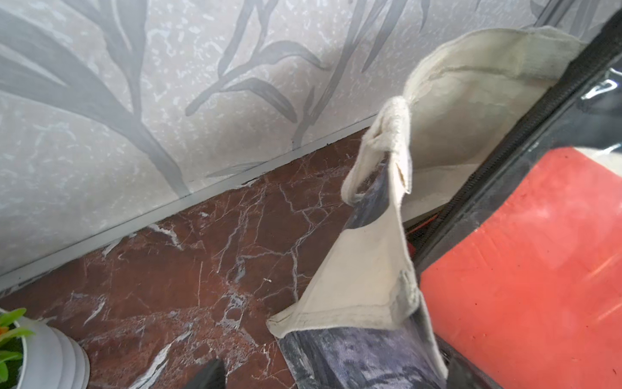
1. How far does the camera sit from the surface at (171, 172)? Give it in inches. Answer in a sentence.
In camera coordinates, the surface at (171, 172) has a depth of 17.7 in.
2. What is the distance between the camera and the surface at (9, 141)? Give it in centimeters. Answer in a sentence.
In this image, the depth of the surface at (9, 141) is roughly 32.0 cm.
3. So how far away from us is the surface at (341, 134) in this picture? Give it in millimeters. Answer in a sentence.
The surface at (341, 134) lies at roughly 548 mm from the camera.
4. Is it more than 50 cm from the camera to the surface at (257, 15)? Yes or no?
no
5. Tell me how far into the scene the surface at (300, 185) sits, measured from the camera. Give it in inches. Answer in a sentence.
The range from the camera to the surface at (300, 185) is 19.1 in.
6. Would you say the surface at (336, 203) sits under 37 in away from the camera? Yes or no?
yes
